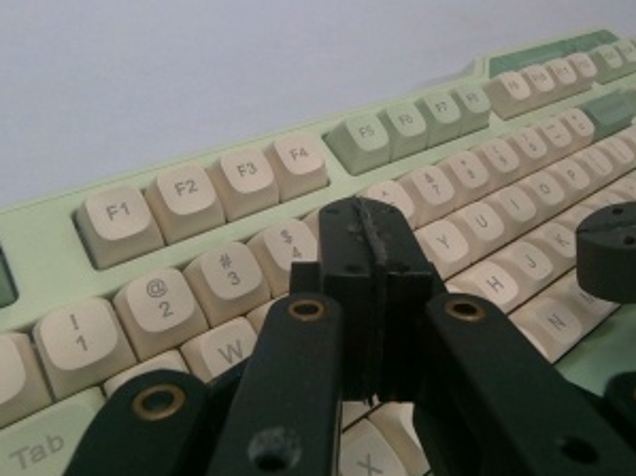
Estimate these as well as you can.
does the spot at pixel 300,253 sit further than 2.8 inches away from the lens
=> yes
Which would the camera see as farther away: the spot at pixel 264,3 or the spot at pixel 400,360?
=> spot at pixel 264,3
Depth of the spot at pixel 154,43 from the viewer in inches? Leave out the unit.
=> 9
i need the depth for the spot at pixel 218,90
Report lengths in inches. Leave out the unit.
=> 8
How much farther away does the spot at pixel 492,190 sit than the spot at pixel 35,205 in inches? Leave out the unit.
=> 2
